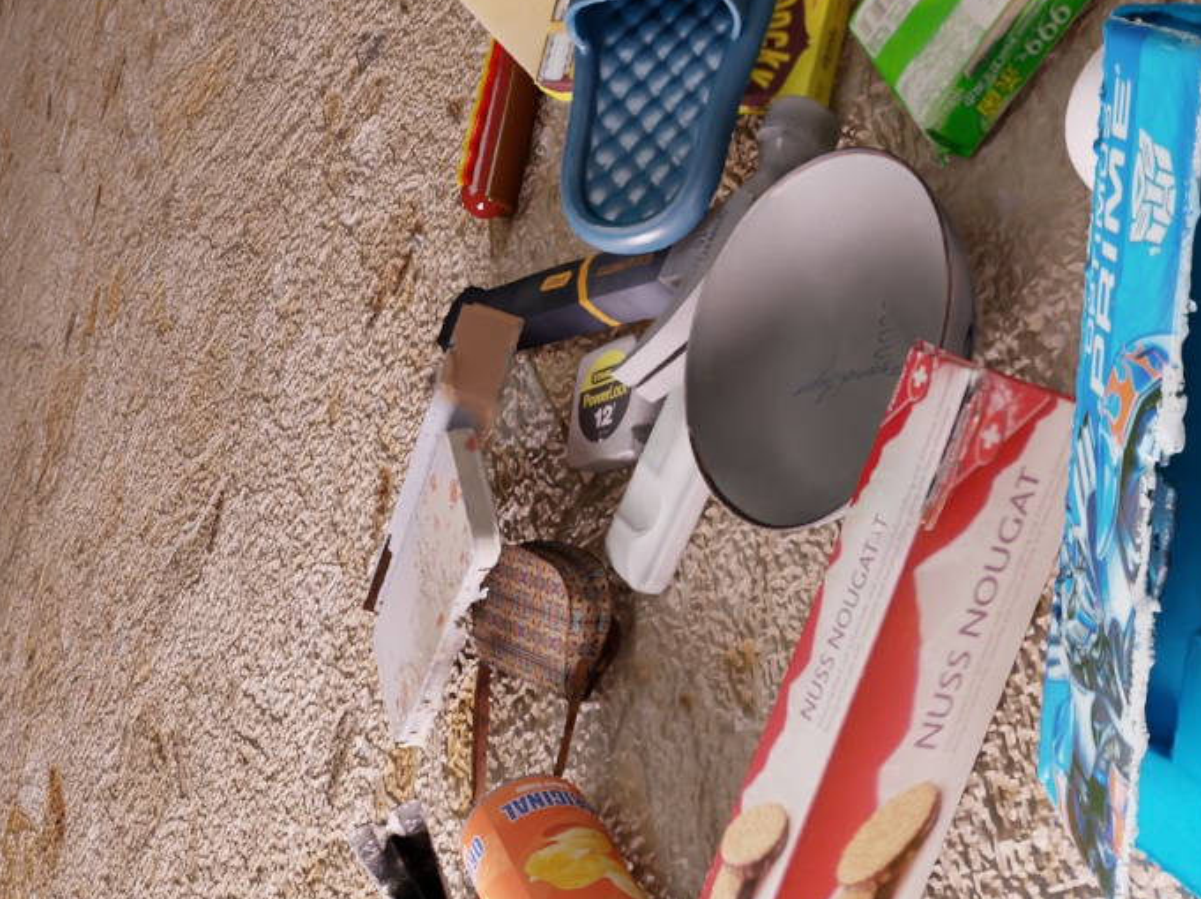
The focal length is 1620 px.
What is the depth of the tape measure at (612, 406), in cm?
80.6
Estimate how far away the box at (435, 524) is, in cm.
82.5
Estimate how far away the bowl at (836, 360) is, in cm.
63.6
